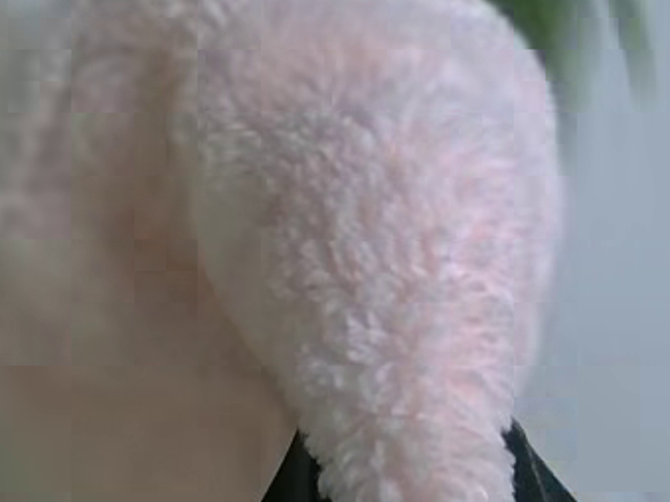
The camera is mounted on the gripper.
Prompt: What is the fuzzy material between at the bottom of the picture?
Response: Two dark gripper fingertips

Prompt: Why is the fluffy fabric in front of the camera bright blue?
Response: It isn't blue; the fluffy fabric is pale pink.

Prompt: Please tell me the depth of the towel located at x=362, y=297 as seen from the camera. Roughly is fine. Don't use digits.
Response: three inches

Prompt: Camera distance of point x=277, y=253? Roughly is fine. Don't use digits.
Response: three inches

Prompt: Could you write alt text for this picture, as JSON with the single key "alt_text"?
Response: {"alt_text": "Close-up of soft, fluffy material held up at the gripper, with a blurry background"}

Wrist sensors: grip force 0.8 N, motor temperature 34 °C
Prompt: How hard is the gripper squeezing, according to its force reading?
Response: 0.8 N

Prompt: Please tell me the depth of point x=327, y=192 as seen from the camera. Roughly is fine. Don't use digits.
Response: three inches

